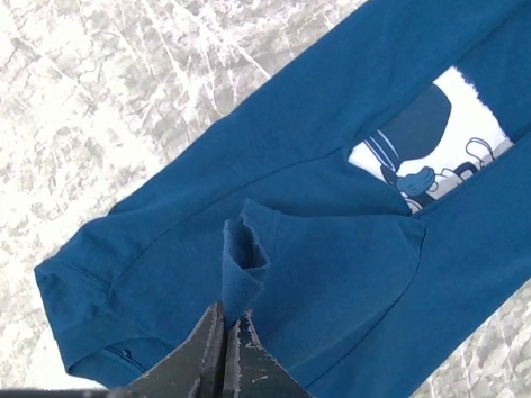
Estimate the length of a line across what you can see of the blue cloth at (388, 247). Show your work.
Actual span ≈ 23.6 cm
Edges: (262, 87), (462, 340)
Apparent span = sqrt((462 - 262)^2 + (340 - 87)^2) = 323 px
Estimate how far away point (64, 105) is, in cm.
32.1
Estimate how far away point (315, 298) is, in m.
0.271
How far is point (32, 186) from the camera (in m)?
0.316
